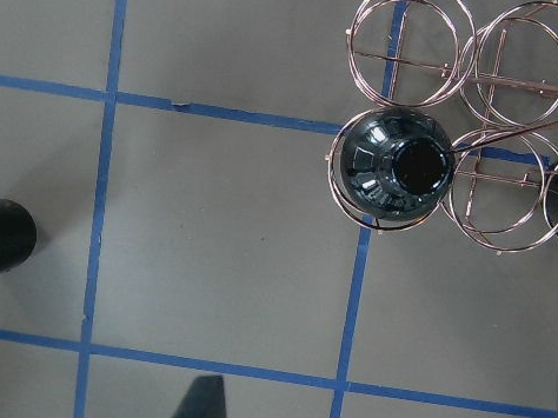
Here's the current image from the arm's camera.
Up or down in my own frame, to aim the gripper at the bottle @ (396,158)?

up

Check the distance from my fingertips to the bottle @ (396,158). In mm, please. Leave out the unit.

105

